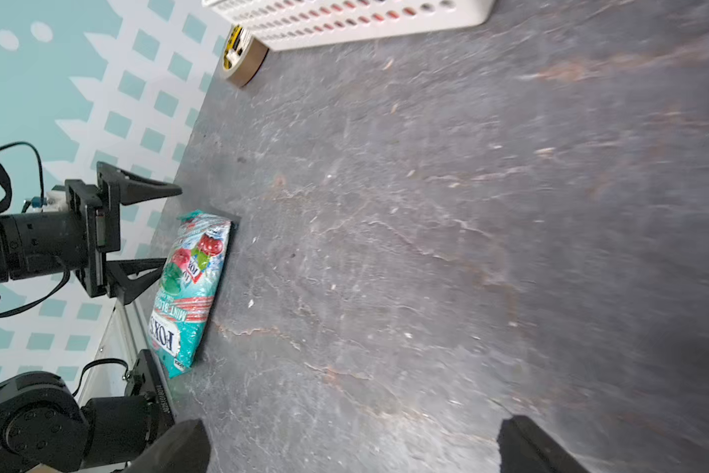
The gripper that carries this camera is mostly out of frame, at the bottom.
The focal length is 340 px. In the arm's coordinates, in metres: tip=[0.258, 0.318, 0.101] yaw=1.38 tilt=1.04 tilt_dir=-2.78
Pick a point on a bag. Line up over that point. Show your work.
Bag: pixel (194, 262)
Where the gripper would land: (482, 425)
Offset right in the image ≈ -0.283 m
Offset up in the image ≈ 0.132 m
Image right, in the arm's axes = (cos(yaw), sin(yaw)) = (cos(1.38), sin(1.38)) = (0.190, 0.982)
Image up, in the arm's axes = (-sin(yaw), cos(yaw)) = (-0.982, 0.190)
Move = offset right × image right + offset up × image up = -0.283 × (0.190, 0.982) + 0.132 × (-0.982, 0.190) = (-0.183, -0.253) m
New position = tip + move = (0.258, 0.318) + (-0.183, -0.253) = (0.075, 0.065) m
Distance to move = √((-0.183)² + (-0.253)²) = 0.312 m
Already lined up (within 0.02 m)? 0.312 ≥ 0.02, so no
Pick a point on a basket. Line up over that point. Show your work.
Basket: pixel (301, 5)
Where the gripper would land: (482, 425)
Offset right in the image ≈ -0.086 m
Offset up in the image ≈ 0.281 m
Image right, in the arm's axes = (cos(yaw), sin(yaw)) = (cos(1.38), sin(1.38)) = (0.190, 0.982)
Image up, in the arm's axes = (-sin(yaw), cos(yaw)) = (-0.982, 0.190)
Move = offset right × image right + offset up × image up = -0.086 × (0.190, 0.982) + 0.281 × (-0.982, 0.190) = (-0.292, -0.031) m
New position = tip + move = (0.258, 0.318) + (-0.292, -0.031) = (-0.034, 0.287) m
Distance to move = √((-0.292)² + (-0.031)²) = 0.294 m
Already lined up (within 0.02 m)? 0.294 ≥ 0.02, so no
